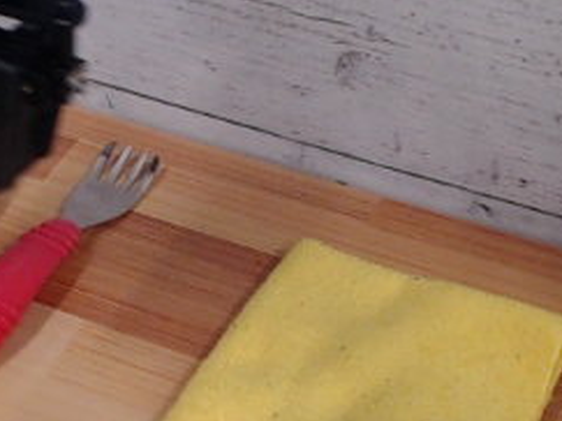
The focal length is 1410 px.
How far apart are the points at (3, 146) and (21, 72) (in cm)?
2.9
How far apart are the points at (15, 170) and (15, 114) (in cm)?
2.4
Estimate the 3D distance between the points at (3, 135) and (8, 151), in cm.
0.6
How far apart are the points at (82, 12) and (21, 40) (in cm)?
2.1
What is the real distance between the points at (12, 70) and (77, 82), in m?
0.020
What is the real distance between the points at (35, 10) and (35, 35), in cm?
1.2
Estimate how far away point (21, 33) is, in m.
0.400
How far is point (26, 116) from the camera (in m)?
0.409
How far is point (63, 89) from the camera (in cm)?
40.3
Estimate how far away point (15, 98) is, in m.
0.402
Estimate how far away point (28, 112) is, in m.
0.409
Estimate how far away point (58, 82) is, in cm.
40.2
